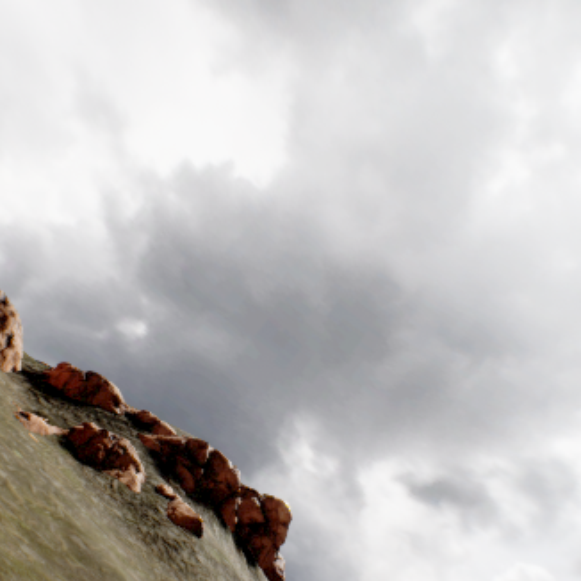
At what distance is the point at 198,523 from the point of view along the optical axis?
36.6m

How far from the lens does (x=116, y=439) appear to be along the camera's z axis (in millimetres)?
40692

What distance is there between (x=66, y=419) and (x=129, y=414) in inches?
339

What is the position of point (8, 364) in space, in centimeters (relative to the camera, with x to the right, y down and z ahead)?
(-2388, 644, 4627)

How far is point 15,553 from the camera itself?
16378 mm

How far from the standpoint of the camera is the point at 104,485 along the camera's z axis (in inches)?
1374

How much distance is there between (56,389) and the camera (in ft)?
164

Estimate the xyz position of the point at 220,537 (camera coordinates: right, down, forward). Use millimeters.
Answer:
(-5921, 20491, 44046)

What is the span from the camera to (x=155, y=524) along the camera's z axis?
33855 millimetres

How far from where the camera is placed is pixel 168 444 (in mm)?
47024

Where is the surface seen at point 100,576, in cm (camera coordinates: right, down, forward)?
(-739, 1109, 2016)

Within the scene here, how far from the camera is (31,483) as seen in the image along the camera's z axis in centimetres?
2411

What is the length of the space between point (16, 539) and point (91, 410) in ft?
106

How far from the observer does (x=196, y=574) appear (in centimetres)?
3179
